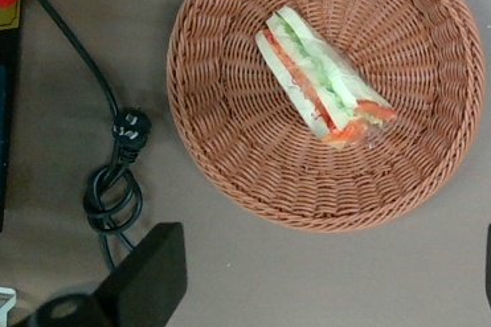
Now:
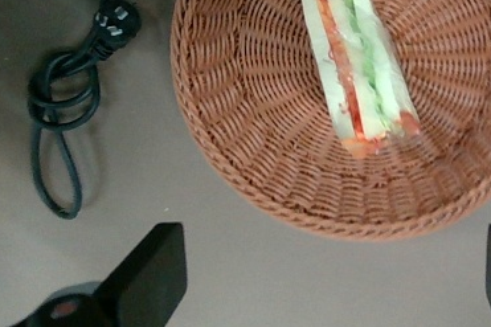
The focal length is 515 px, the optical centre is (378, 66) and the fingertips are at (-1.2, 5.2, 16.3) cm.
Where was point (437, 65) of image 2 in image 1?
[386, 58]
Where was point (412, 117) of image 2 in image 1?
[377, 104]
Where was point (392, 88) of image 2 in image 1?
[345, 85]
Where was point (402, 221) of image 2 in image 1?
[411, 191]
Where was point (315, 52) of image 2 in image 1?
[282, 84]
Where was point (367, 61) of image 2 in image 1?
[320, 74]
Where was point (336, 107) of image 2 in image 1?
[310, 118]
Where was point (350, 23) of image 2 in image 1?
[299, 52]
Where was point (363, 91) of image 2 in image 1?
[324, 97]
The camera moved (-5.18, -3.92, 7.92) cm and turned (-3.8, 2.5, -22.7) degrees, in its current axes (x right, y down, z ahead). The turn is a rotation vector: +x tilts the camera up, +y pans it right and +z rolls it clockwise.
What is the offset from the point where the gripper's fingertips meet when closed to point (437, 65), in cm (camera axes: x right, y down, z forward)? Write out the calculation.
In image 1: (386, 58)
Lens distortion: small
Without the rotation = (386, 58) rotated by (3.8, -2.5, 22.7) degrees = (373, 24)
Parallax in x = 373 − 437 = -64 px
Pixels from centre = 373 − 378 = -5 px
Depth = (focal length × move right − pixels from centre × move ahead) ÷ parallax = (515 × (-5.18) − (-5) × 7.92) ÷ (-64) = (-2667.7 − (-39.6)) ÷ (-64) = -2628.1 ÷ (-64) = 41.1 cm
Right of the camera = (x − centre x) × depth ÷ focal length = (437 − 378) × 41.1 ÷ 515 = 4.7 cm
Down from the camera = (y − centre y) × depth ÷ focal length = (65 − 66) × 41.1 ÷ 515 = -0.1 cm
From the fingertips = (right, down, depth) − fingertips = (4.7, -0.1, 41.1) − (-1.2, 5.2, 16.3) = (5.9, -5.3, 24.8) cm
If I closed now, would that point be between the fingertips? no
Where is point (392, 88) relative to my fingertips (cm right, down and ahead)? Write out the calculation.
In image 1: (345, 85)
Lens distortion: small
Without the rotation = (345, 85) rotated by (3.8, -2.5, 22.7) degrees = (325, 33)
Parallax in x = 325 − 392 = -67 px
Pixels from centre = 325 − 378 = -53 px
Depth = (focal length × move right − pixels from centre × move ahead) ÷ parallax = (515 × (-5.18) − (-53) × 7.92) ÷ (-67) = (-2667.7 − (-419.76)) ÷ (-67) = -2247.94 ÷ (-67) = 33.6 cm
Right of the camera = (x − centre x) × depth ÷ focal length = (392 − 378) × 33.6 ÷ 515 = 0.9 cm
Down from the camera = (y − centre y) × depth ÷ focal length = (88 − 66) × 33.6 ÷ 515 = 1.4 cm
From the fingertips = (right, down, depth) − fingertips = (0.9, 1.4, 33.6) − (-1.2, 5.2, 16.3) = (2.1, -3.8, 17.3) cm
If I closed now, would that point be between the fingertips? no
